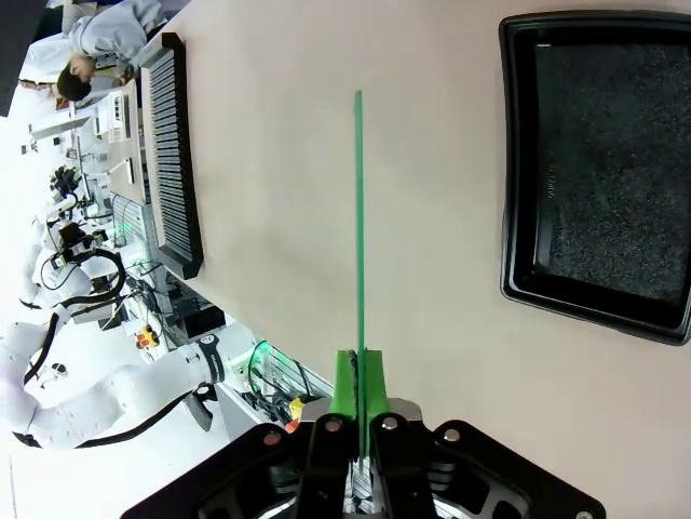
point [631, 212] depth value	18.9 cm
far object point [209, 310] vs point [41, 110]	point [41, 110]
point-to-point distance point [209, 310]–point [337, 475]	259.5 cm
point [327, 58] to point [337, 475] depth separation	26.8 cm
